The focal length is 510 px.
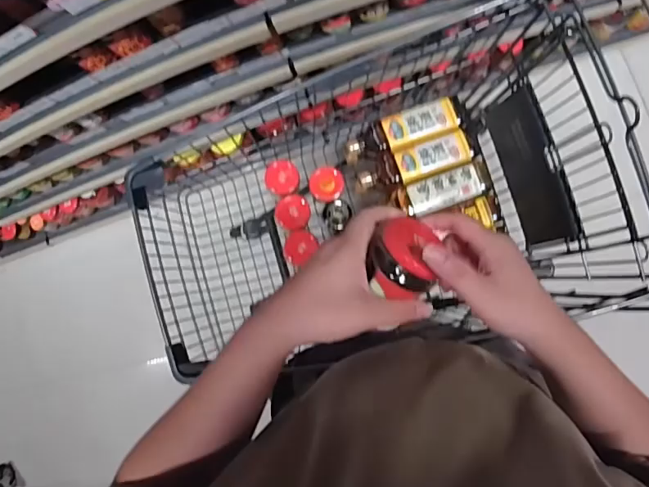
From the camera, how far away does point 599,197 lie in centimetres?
64.0

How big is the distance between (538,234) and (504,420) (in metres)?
0.569

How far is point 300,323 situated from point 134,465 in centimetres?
20.1

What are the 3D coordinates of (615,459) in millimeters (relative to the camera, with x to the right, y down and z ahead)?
(236, 187, 339)

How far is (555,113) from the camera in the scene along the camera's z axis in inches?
27.08

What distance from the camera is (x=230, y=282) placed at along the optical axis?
40.54 inches

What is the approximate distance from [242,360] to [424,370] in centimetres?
15.1

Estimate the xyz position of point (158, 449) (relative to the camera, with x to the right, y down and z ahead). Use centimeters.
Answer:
(-14.2, 18.3, 39.7)

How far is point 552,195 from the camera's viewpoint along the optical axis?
74.5cm

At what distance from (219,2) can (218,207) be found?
44.0 centimetres

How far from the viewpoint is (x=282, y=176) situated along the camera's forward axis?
0.935m

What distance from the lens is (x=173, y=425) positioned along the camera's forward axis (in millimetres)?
405

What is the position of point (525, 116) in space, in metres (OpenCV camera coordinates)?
(0.327, -0.199, 0.754)

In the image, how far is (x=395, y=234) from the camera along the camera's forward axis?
426 millimetres

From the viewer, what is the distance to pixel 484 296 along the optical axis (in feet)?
1.224

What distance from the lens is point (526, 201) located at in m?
0.826

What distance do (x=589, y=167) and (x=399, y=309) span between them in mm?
417
